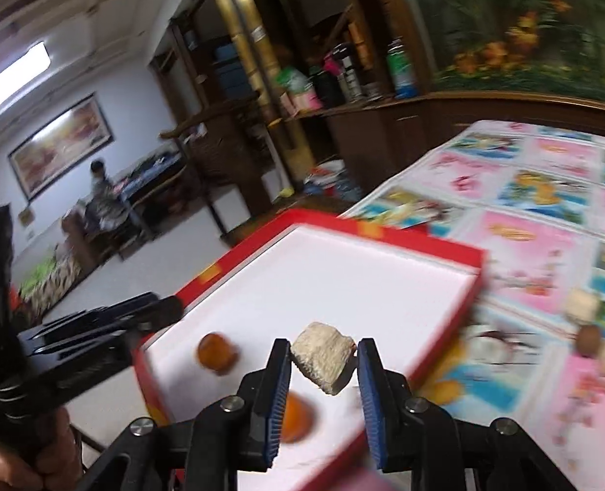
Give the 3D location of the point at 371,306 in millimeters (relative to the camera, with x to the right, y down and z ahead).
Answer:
(56, 49, 238)

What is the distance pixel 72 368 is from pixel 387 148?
158.7cm

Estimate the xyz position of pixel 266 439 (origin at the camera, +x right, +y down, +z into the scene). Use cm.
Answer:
(-1.0, 5.1, 6.7)

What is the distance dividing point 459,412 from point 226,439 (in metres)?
0.15

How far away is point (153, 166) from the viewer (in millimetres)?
3564

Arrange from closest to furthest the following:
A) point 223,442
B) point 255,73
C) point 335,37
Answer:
point 223,442, point 335,37, point 255,73

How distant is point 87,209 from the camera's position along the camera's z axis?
3.35 metres

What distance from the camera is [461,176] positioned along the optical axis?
397 mm

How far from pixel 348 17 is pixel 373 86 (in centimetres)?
58.5

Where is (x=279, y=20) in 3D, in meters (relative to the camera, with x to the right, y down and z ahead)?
(-0.194, -1.650, 1.746)

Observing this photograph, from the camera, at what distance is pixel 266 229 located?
37.9 cm

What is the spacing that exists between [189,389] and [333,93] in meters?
1.75

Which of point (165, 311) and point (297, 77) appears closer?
point (165, 311)

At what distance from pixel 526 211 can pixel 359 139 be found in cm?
143.5

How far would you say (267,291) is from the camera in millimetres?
305

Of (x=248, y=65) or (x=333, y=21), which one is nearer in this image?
(x=333, y=21)

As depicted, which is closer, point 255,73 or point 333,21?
point 333,21

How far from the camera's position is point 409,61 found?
1.22 meters

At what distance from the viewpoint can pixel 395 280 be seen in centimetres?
25.5

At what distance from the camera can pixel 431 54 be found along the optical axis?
1.18 metres

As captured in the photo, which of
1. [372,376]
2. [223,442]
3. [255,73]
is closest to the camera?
[223,442]

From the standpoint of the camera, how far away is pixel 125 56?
143.45 inches

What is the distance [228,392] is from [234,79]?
496.4cm
